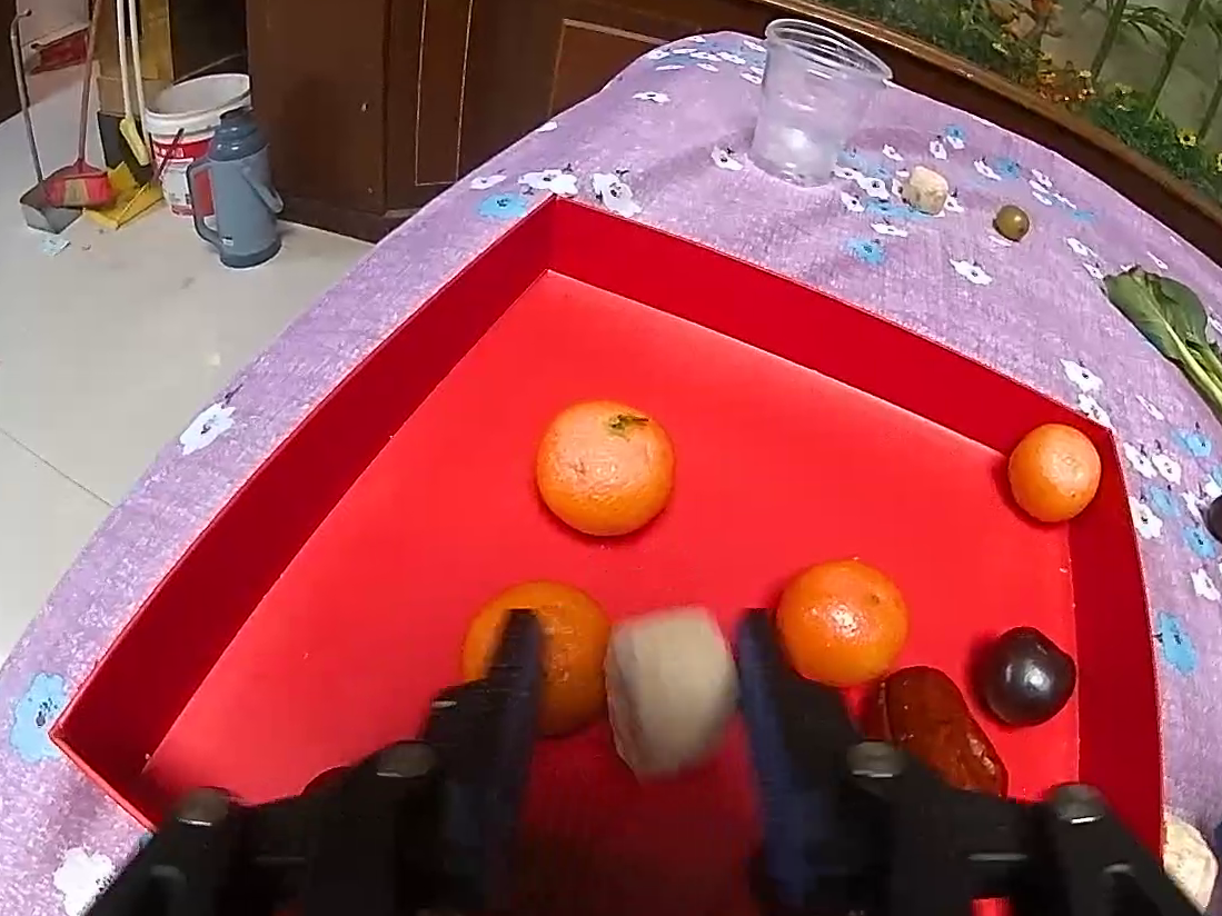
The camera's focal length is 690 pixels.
Operator: i need the depth for the dark round fruit at pixel 1022,671
No need to be exact.
Robot: Roughly 16 centimetres.
Operator: Estimate the orange at pixel 602,456's real width, not how big it looks in the image. No need to be exact.
Robot: 3 centimetres, roughly.
Operator: depth from camera for the orange at pixel 602,456
No need to be exact.
Robot: Somewhere near 17 centimetres.
